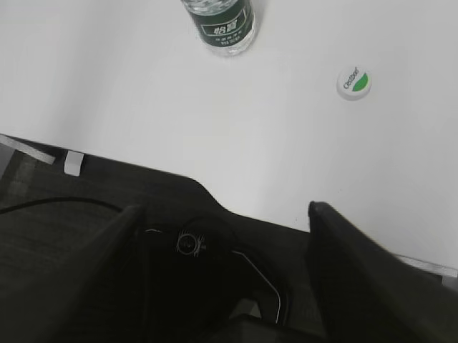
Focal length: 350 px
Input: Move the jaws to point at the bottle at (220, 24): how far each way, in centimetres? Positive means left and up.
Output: [+0.1, +5.2]
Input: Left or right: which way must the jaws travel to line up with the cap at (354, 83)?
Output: right
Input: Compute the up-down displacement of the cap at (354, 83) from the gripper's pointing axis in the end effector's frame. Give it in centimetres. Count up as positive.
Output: +0.2
